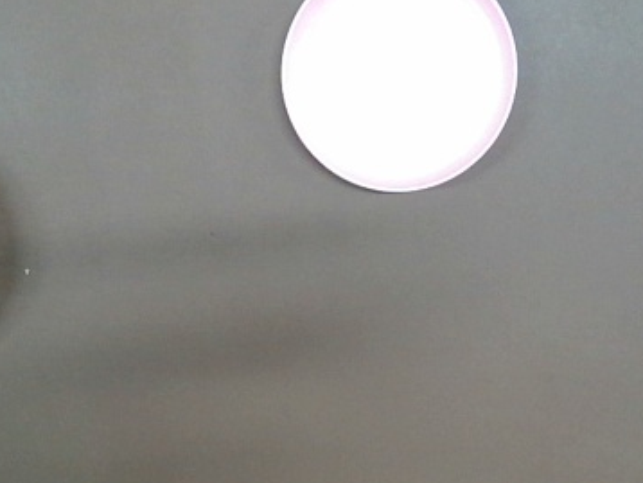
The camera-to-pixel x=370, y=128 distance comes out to 60.4 cm.
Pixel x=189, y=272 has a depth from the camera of 65.5 cm.
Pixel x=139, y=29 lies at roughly 61.7 cm from the camera.
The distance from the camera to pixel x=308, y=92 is 59.9 cm.
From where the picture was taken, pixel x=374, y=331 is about 65.0 cm away.
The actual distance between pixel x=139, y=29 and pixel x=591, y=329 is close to 48.9 cm.
